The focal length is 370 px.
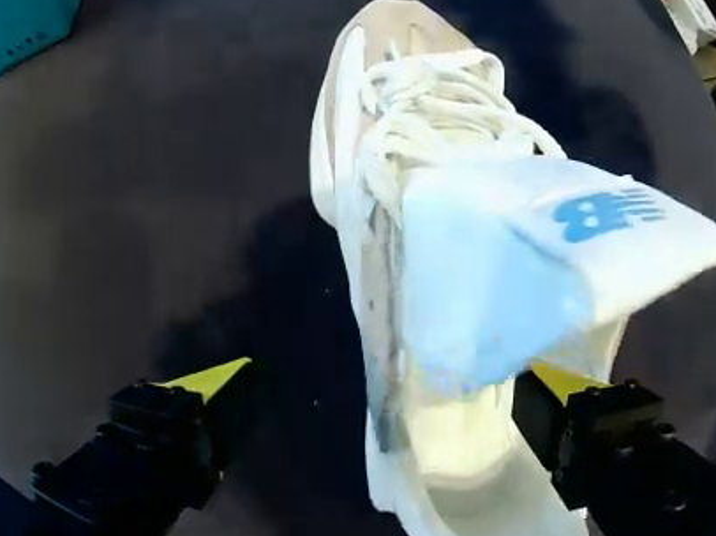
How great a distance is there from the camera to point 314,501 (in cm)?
18.7

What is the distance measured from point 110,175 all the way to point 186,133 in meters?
0.06

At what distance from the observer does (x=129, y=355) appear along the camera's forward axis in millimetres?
185

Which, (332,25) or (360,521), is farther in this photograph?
(332,25)

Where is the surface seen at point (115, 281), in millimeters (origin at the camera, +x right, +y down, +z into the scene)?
(-143, 12, 187)

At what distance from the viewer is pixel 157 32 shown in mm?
201

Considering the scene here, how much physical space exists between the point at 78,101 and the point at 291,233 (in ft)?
0.63

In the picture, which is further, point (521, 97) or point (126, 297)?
point (521, 97)

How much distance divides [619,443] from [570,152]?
223 millimetres

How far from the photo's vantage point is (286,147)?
20.2cm

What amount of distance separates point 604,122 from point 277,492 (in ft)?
1.11

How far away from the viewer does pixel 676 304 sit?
0.22 m

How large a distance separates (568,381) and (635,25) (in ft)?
1.30

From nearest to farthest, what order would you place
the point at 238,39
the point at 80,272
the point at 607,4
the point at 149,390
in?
the point at 149,390
the point at 80,272
the point at 238,39
the point at 607,4

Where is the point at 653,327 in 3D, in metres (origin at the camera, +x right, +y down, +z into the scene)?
(0.220, 0.053, 0.215)

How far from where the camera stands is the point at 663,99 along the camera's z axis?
237 mm

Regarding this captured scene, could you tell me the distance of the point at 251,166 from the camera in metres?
0.20

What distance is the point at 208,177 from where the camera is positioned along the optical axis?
19.7 cm

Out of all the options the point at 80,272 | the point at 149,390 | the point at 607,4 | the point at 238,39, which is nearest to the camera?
the point at 149,390

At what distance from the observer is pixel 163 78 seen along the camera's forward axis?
0.652 feet

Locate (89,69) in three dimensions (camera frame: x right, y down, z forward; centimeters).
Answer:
(-20.5, -13.7, 19.4)

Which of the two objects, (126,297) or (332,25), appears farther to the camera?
(332,25)
